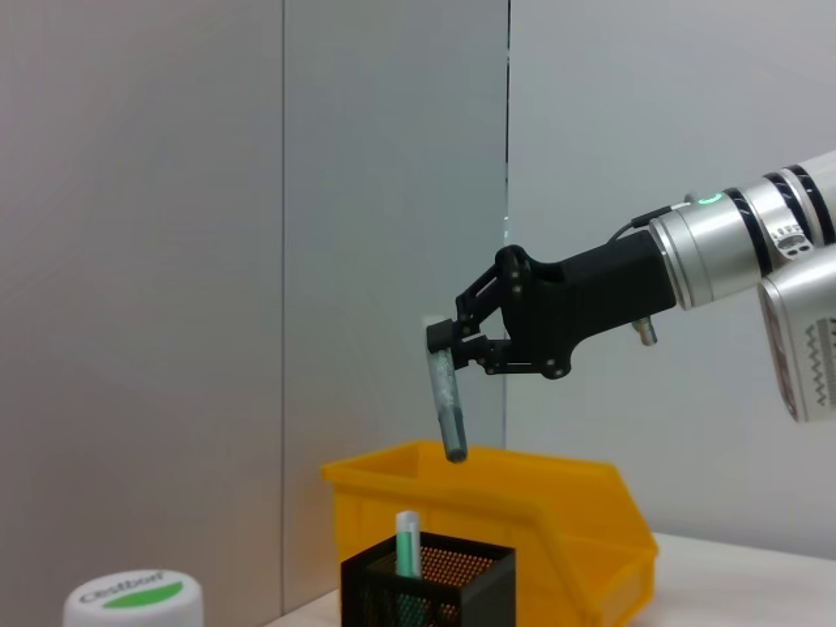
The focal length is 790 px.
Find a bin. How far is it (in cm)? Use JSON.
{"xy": [572, 523], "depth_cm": 63.9}
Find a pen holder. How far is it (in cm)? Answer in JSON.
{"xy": [465, 588], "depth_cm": 39.3}
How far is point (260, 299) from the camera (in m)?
0.603
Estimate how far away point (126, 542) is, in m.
0.505
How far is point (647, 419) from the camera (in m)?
0.904
